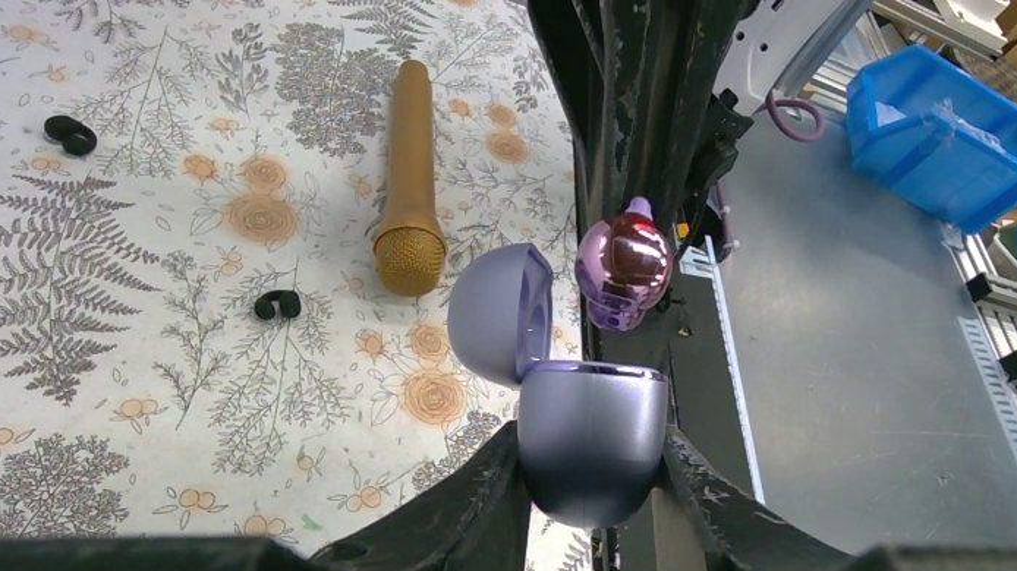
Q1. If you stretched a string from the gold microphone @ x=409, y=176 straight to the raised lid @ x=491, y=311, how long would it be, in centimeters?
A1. Estimated: 37.9 centimeters.

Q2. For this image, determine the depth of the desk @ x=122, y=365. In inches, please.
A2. I'd say 13.7 inches.

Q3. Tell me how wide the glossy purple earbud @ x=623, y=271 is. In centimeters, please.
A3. 1.9 centimeters

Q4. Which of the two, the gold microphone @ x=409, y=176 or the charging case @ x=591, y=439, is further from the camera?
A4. The gold microphone, by depth.

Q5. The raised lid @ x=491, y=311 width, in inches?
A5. 0.8 inches, roughly.

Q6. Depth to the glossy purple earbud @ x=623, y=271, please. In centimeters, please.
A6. The camera is 11.6 centimeters from the glossy purple earbud @ x=623, y=271.

